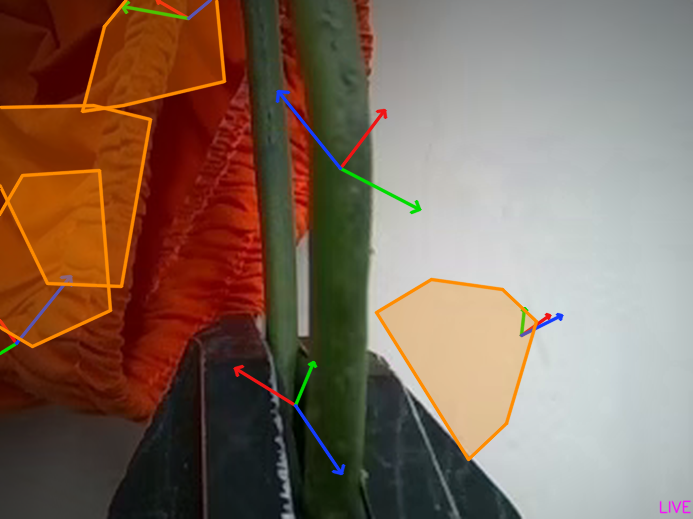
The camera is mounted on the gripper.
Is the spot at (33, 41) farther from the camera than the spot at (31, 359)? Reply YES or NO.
YES
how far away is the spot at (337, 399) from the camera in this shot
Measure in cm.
6.3 cm
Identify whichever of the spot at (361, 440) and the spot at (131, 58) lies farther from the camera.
the spot at (131, 58)
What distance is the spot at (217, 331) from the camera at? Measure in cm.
8.0 cm
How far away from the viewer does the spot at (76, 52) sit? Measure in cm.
12.6 cm
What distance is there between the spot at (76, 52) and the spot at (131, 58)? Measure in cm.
2.0 cm
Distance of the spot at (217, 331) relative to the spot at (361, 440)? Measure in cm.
2.1 cm
